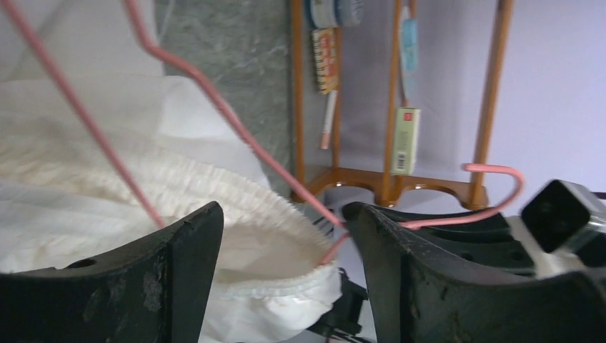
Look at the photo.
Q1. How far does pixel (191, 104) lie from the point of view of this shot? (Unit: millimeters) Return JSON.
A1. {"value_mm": 238}

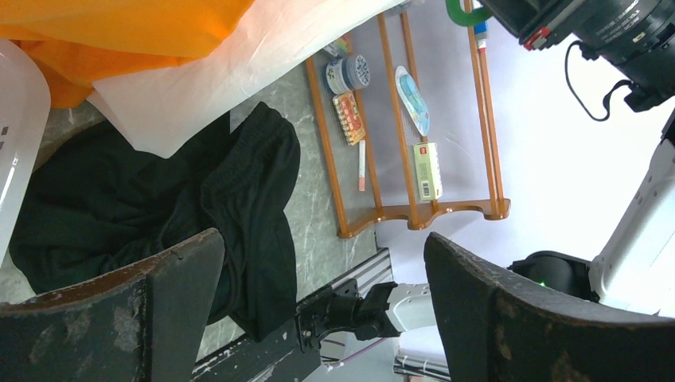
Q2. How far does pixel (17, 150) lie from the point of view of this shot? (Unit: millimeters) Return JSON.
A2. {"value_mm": 216}

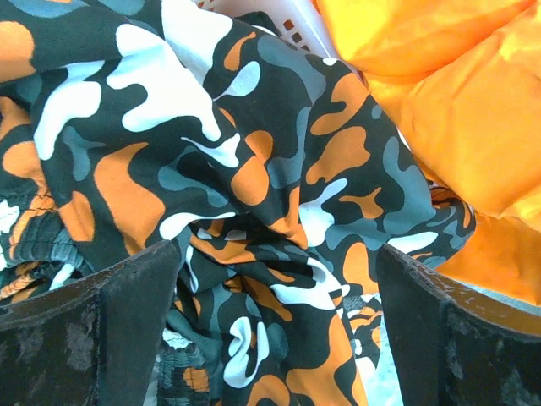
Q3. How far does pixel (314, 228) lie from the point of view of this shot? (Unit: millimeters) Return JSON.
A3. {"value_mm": 230}

